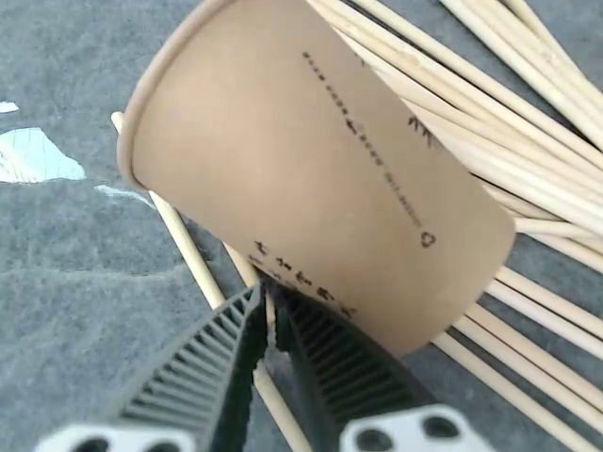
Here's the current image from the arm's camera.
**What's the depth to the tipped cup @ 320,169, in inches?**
Close to 3.9 inches.

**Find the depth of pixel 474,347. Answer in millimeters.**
Somewhere near 149 millimeters.

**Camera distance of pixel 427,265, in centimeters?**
Looks like 10.2 centimeters.

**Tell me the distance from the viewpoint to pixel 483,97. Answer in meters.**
Around 0.173 meters.

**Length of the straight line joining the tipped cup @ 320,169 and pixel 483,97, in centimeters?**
I get 10.9 centimeters.

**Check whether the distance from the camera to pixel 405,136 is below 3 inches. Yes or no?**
No.

